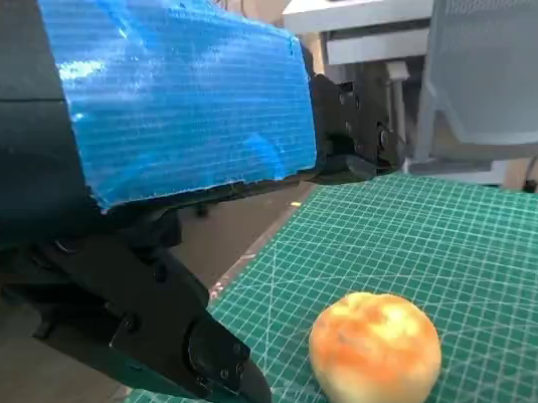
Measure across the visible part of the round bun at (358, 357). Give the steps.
Real size ≈ 7.3 cm
Endpoints: (310, 357), (440, 357)
Apparent size = 440 - 310 = 130 px
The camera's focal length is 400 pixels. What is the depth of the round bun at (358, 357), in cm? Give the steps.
Depth = focal length × real size / apparent size = 400 × 7.3 / 130 = 22.5 cm
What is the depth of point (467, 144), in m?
0.94
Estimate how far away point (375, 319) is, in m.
0.22
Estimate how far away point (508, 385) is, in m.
0.23
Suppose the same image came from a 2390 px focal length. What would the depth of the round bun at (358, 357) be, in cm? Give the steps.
Depth = focal length × real size / apparent size = 2390 × 7.3 / 130 = 134.2 cm
